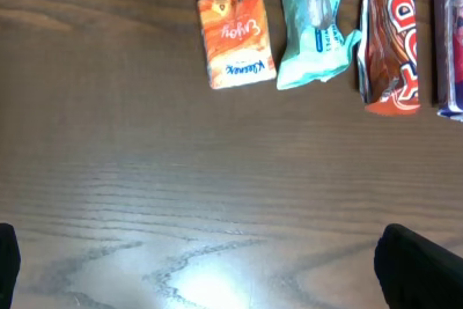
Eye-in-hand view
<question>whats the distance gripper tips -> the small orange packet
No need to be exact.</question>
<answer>Something like 0.23 m.</answer>
